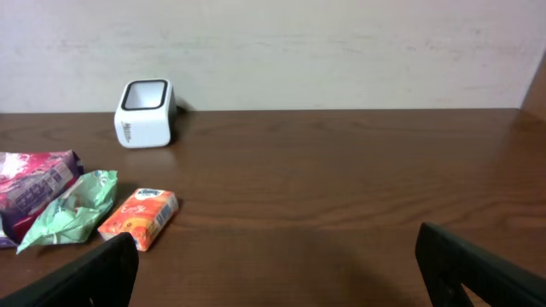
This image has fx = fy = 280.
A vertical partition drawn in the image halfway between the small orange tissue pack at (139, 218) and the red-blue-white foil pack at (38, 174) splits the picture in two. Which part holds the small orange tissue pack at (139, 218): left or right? Right
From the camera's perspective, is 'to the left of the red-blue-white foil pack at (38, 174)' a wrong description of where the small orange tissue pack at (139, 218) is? Yes
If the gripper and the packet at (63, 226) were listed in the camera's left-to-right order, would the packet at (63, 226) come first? Yes
